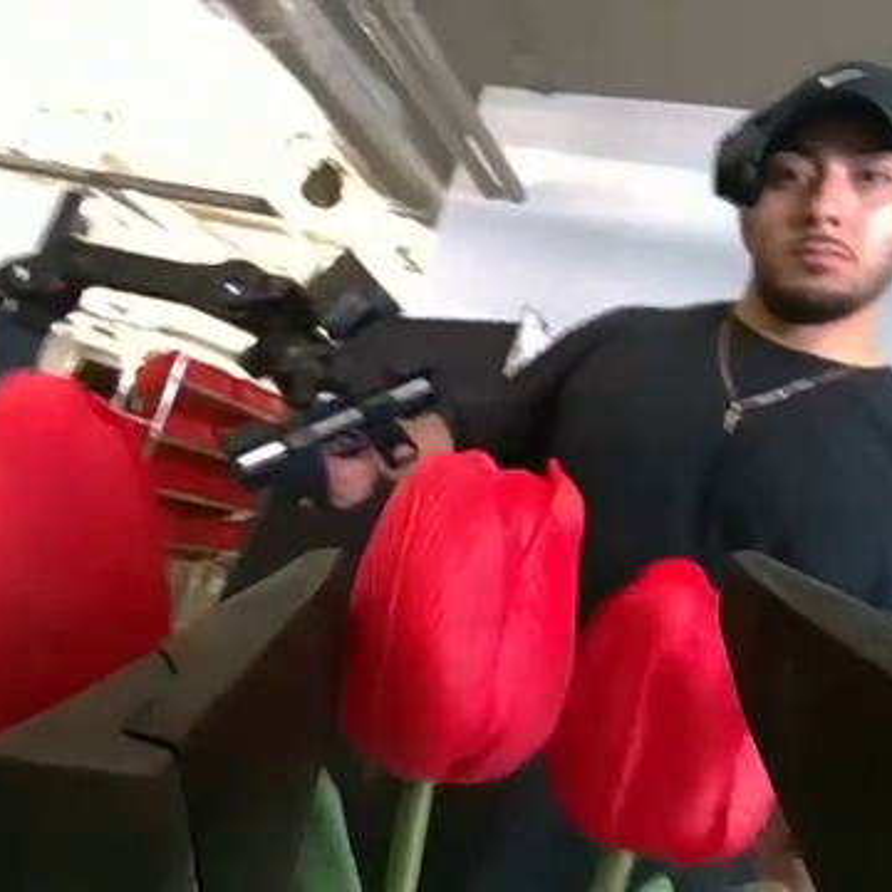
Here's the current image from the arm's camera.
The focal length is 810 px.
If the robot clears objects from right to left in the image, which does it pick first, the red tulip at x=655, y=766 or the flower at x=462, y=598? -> The red tulip
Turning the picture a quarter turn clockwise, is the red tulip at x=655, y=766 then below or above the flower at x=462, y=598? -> Below
